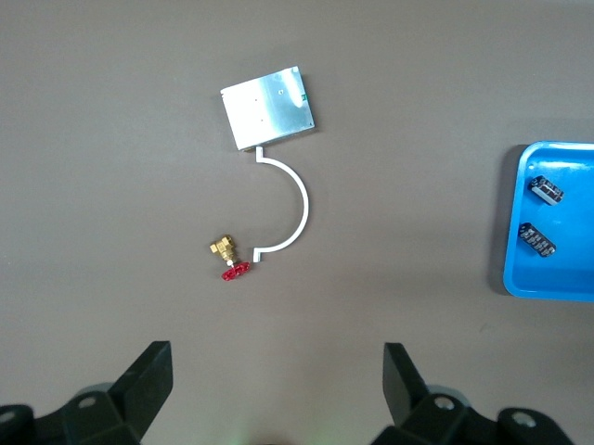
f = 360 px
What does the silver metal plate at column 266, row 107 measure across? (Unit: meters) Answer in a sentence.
The true width of the silver metal plate at column 266, row 107 is 0.129 meters.
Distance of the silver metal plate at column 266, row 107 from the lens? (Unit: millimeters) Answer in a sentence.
The silver metal plate at column 266, row 107 appears at a camera distance of 574 millimeters.
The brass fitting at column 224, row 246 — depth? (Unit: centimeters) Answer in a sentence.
The brass fitting at column 224, row 246 has a depth from the camera of 62.6 centimeters.
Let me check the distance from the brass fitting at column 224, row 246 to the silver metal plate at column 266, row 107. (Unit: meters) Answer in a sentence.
The direct distance between the brass fitting at column 224, row 246 and the silver metal plate at column 266, row 107 works out to 0.244 meters.
